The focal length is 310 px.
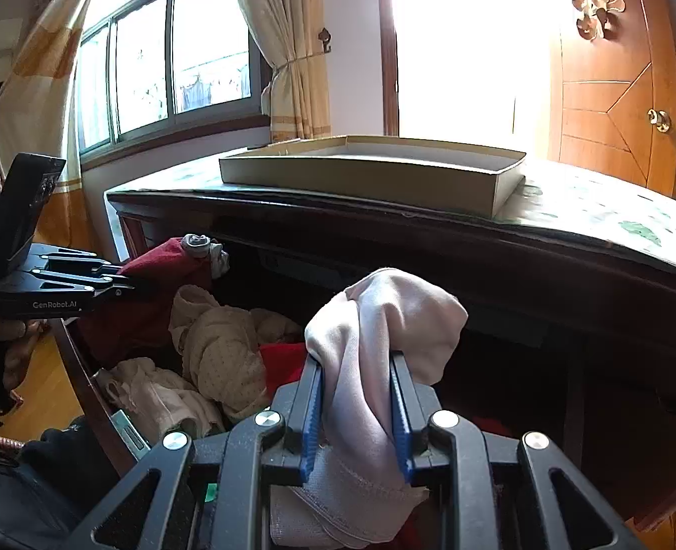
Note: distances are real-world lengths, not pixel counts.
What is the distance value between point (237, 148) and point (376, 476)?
1.471 metres

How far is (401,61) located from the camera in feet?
3.705

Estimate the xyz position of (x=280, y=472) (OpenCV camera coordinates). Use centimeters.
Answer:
(-1.5, 4.8, 6.3)

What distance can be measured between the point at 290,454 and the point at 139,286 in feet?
0.604

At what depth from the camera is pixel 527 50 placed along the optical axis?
1.001m

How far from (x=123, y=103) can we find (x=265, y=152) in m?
1.860

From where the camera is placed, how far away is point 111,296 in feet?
0.565

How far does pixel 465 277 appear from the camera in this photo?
175mm

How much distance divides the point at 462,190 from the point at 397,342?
0.110 m

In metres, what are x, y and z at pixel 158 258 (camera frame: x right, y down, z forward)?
(-0.130, -0.013, 0.195)

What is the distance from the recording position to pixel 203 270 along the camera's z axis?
21.3cm

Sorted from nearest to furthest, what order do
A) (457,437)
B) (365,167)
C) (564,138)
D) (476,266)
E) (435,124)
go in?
(457,437), (476,266), (365,167), (564,138), (435,124)

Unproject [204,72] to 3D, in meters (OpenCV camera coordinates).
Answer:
(-0.716, -1.063, 1.245)

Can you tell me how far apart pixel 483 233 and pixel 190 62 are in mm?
1776

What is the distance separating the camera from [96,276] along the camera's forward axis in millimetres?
182

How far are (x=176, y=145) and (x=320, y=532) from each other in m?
1.694

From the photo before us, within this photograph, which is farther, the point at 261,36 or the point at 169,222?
the point at 261,36

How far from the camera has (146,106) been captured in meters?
1.368

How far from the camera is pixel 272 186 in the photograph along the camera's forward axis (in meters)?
0.272

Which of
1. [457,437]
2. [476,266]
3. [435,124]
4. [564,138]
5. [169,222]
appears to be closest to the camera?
[457,437]

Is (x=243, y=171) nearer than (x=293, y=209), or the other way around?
(x=293, y=209)

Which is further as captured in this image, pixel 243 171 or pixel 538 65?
pixel 538 65

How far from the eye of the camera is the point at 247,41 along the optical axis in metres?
1.098
